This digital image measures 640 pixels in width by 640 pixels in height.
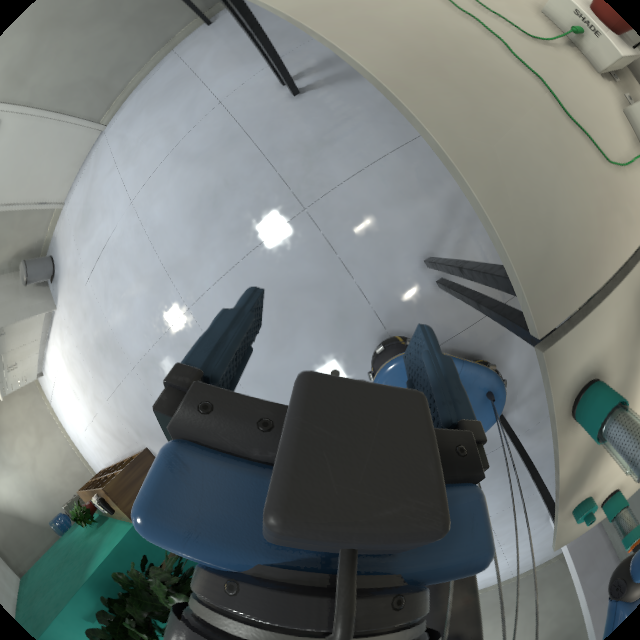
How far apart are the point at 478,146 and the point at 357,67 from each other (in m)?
0.176

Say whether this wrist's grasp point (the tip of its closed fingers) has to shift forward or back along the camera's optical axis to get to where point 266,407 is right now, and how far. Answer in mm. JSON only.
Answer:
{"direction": "back", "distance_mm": 88}

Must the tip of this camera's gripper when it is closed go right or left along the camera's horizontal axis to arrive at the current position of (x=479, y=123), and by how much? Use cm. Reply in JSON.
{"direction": "right", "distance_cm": 16.8}

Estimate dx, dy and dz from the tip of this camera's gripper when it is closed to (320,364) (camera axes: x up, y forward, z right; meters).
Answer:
(-0.204, 1.029, -0.009)

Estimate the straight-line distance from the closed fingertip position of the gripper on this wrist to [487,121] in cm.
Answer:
29.2

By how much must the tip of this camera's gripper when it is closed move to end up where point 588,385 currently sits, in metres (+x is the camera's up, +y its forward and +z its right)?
(-0.094, 0.065, 0.386)

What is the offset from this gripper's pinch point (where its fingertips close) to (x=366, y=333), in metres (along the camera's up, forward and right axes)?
(-0.056, 0.948, 0.190)

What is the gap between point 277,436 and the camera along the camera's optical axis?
0.063 metres

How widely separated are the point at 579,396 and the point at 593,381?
3.4cm

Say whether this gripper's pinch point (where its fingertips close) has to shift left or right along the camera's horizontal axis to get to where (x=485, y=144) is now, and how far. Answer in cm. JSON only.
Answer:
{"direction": "right", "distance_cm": 17.2}

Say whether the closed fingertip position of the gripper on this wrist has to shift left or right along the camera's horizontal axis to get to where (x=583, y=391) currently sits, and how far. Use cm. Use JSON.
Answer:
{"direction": "right", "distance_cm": 37.7}

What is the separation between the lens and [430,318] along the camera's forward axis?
103.2 cm

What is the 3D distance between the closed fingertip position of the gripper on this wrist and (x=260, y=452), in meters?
0.108

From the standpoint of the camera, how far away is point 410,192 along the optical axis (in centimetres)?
91.6

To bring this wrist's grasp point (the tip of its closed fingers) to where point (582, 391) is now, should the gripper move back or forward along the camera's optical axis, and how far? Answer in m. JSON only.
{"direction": "forward", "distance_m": 0.070}

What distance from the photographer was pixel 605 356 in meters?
0.212

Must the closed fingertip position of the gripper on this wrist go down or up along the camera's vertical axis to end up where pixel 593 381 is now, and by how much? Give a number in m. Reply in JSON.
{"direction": "down", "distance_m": 0.089}

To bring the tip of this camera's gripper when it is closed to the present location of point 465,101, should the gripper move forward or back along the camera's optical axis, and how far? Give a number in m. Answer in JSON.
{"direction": "forward", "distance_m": 0.027}

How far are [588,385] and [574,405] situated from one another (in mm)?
37

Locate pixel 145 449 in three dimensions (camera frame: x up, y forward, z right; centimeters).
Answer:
(-116.1, 173.7, -156.5)
